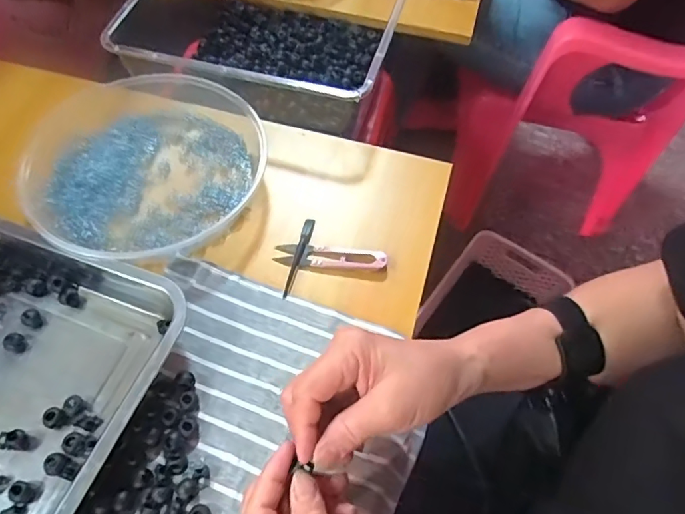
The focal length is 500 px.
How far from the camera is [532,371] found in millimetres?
352

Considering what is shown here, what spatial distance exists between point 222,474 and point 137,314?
15.2 cm

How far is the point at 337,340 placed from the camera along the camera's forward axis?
1.051ft

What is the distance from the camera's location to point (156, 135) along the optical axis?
1.742 feet

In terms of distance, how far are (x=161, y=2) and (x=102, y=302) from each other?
50.8cm

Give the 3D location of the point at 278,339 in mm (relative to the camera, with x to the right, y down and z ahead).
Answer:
(-54, 70, 425)

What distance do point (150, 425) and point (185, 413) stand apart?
0.026 meters

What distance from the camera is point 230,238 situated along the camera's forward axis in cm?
47.4

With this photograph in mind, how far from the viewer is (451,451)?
0.422m

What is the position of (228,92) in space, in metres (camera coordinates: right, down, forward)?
(-0.119, -0.171, 0.522)

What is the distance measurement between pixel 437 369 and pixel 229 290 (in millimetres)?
210

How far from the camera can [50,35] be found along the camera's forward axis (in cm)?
70.8

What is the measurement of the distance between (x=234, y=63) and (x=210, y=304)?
0.359m

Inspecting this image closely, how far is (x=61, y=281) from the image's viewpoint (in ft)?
1.416

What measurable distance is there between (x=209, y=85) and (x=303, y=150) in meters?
0.119

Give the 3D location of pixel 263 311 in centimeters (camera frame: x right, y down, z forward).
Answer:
(-6.9, 4.7, 43.7)

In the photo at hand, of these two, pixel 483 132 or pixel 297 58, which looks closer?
pixel 297 58

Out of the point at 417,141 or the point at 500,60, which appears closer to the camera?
the point at 500,60

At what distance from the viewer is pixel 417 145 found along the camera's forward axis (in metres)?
1.245

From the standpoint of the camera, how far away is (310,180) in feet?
1.694

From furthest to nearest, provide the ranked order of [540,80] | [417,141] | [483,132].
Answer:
[417,141]
[483,132]
[540,80]

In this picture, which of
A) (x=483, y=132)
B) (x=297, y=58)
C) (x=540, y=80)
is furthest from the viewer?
(x=483, y=132)

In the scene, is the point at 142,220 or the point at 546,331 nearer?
the point at 546,331
